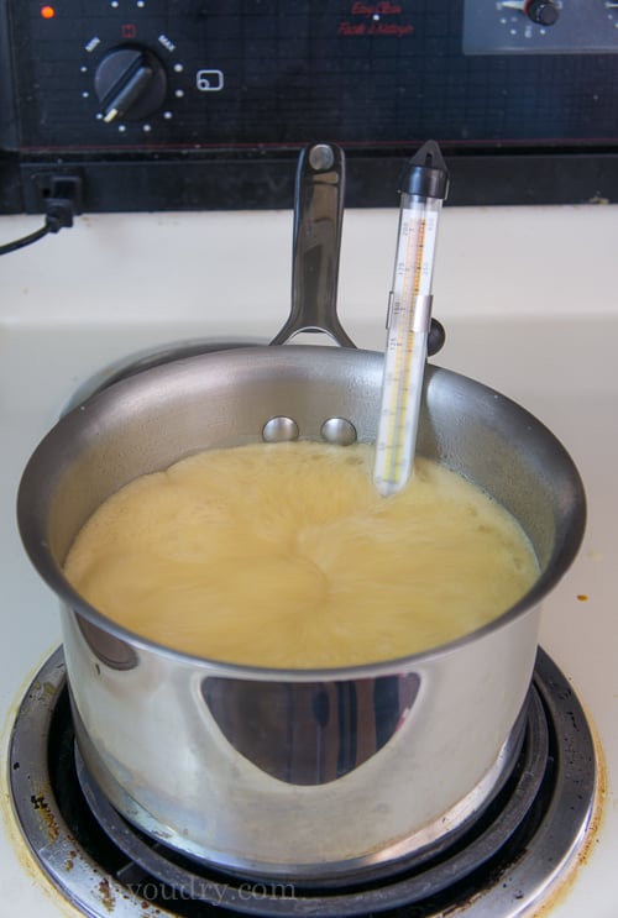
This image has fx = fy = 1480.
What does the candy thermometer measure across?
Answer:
18 mm
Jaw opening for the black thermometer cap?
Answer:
17 mm
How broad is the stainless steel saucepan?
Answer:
171 mm
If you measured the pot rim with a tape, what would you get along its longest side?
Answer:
188 mm
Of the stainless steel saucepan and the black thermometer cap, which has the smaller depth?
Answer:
the stainless steel saucepan
